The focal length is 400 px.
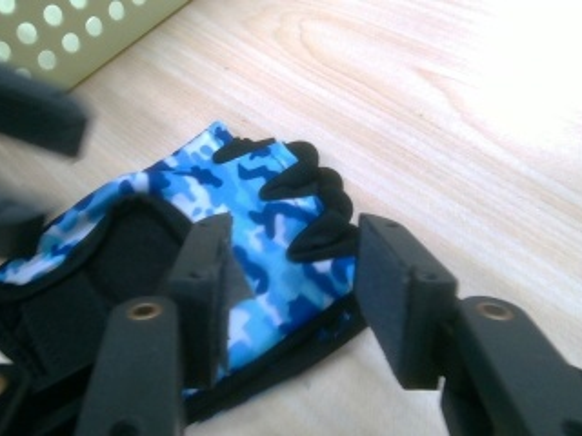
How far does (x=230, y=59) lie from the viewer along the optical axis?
0.207 meters

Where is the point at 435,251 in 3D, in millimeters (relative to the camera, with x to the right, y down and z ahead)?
(52, 12, 147)

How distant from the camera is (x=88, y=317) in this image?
0.105m

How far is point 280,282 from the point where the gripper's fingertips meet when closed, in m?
0.020

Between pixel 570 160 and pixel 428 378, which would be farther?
pixel 570 160

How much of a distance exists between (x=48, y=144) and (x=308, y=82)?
0.120 metres

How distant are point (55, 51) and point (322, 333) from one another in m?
0.187

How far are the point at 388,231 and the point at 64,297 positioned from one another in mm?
95

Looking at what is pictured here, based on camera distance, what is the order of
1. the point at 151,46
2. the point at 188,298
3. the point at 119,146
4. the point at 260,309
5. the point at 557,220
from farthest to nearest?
the point at 151,46, the point at 119,146, the point at 557,220, the point at 260,309, the point at 188,298

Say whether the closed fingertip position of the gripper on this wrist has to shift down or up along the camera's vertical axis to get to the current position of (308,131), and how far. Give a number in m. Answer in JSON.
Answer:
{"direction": "up", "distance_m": 0.045}

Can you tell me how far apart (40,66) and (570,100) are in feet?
0.798

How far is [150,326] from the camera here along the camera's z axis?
0.199ft

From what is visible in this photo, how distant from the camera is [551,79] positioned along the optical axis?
0.591ft

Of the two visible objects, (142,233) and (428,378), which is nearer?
(428,378)

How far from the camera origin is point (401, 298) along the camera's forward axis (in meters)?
0.072

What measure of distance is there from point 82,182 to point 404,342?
0.163 metres

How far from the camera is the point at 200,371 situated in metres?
0.068

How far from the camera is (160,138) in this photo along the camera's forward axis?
0.186m

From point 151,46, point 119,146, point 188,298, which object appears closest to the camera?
point 188,298

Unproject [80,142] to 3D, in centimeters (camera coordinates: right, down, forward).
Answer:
(-7.0, -2.5, 12.5)

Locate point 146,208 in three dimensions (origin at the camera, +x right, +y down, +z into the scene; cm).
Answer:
(-5.0, -0.3, 13.2)

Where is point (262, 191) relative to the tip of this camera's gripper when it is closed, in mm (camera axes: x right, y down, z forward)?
(-9, -16, 29)

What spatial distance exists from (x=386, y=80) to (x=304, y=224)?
95 mm

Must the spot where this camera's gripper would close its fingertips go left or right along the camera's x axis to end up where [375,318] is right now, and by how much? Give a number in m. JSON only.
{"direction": "right", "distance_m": 0.018}

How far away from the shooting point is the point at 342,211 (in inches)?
5.26

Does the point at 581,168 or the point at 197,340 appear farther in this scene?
the point at 581,168

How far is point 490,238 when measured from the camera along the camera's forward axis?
0.148 metres
